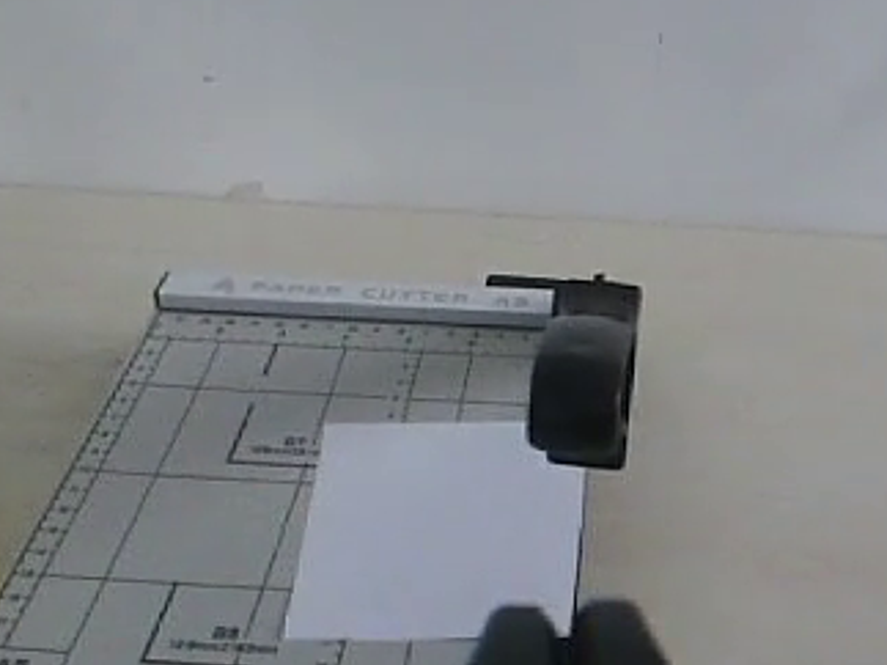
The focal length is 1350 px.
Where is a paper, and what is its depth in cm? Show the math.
Position in the image: (440, 520)
Edges: (306, 530), (580, 530)
Span in pixels = 580 − 306 = 274 px
Physical span ≈ 9.2 cm
Depth = focal length × physical span / span in pixels = 1350 × 9.2 / 274 = 45.3 cm
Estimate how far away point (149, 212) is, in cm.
70.1
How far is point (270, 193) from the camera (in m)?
0.71
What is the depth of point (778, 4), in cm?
62.8
